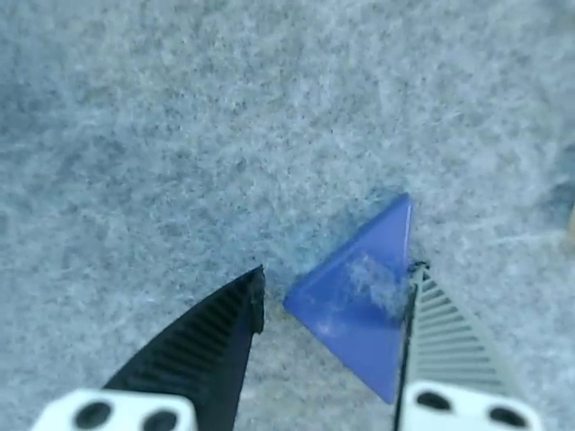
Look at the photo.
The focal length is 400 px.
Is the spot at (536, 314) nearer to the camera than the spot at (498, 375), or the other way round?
spot at (498, 375)
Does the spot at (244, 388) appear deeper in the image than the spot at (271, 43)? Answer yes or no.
Yes
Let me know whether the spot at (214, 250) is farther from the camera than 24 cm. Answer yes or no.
No
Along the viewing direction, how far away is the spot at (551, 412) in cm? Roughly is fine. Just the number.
13
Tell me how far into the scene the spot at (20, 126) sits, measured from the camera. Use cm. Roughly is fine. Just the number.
12
